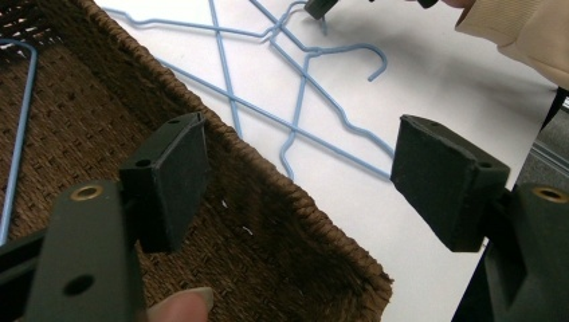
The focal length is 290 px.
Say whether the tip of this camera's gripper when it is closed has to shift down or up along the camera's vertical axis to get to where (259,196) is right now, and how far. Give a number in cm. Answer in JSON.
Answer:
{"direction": "down", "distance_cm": 2.3}

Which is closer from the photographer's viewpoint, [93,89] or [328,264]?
[328,264]

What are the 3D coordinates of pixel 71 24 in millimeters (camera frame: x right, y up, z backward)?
(-166, 107, -226)

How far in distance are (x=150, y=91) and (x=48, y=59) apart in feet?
0.66

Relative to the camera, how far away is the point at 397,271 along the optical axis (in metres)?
0.23

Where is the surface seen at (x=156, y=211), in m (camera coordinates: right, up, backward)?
(-0.035, -0.013, -0.078)

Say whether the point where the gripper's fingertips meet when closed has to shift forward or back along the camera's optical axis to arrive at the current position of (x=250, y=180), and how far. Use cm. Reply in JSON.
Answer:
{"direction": "forward", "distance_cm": 3.7}

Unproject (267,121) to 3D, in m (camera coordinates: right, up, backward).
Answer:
(-0.017, 0.040, -0.293)

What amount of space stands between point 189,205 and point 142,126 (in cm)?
20.2

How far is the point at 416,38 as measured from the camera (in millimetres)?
398

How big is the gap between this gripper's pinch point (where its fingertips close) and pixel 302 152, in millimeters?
173

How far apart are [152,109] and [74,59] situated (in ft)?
0.53

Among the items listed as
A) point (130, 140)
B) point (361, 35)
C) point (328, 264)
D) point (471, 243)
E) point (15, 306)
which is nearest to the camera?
point (15, 306)

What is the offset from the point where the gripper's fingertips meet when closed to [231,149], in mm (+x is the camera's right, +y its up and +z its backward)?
(-30, 1, -29)

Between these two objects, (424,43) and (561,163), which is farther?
(561,163)

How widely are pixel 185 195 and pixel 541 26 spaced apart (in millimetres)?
361

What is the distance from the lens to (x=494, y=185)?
0.251ft

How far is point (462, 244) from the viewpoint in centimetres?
8.4

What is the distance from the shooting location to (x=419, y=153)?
99 mm

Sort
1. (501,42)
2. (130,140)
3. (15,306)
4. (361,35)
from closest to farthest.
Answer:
1. (15,306)
2. (130,140)
3. (501,42)
4. (361,35)

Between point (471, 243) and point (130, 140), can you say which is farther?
point (130, 140)

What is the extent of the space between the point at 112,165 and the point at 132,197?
0.20 meters

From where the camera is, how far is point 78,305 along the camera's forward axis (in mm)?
46

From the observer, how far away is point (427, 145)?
9.5 centimetres

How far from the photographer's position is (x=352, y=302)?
120mm

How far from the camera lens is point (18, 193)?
0.22 meters

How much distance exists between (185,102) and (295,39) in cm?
25.1
